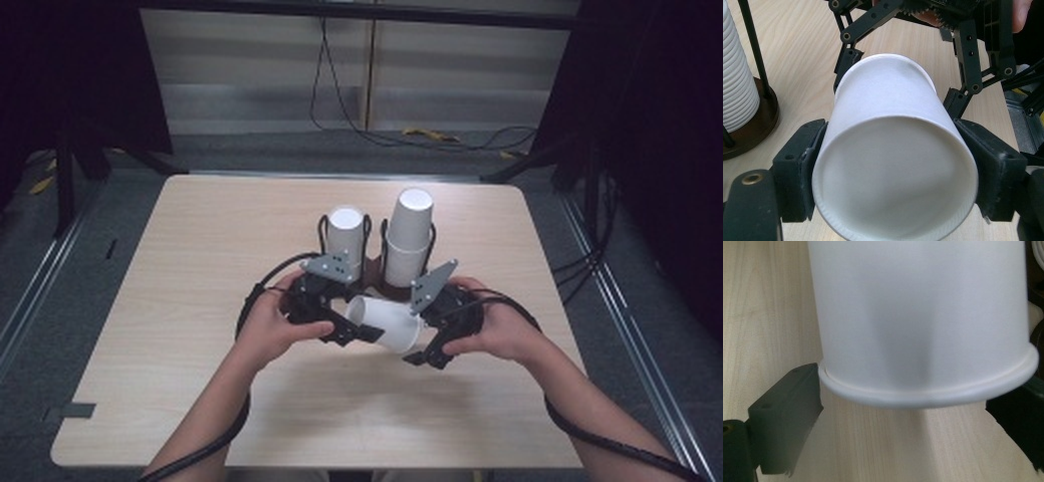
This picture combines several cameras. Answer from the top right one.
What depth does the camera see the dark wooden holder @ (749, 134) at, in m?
0.198 meters
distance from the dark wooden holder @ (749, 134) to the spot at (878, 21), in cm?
15.6 centimeters
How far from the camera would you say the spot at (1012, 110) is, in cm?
131.9 centimeters
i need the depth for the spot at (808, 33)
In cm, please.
33.1 centimeters
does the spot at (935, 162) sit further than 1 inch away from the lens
Yes
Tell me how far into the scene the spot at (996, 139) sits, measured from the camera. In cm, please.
8.2 centimeters
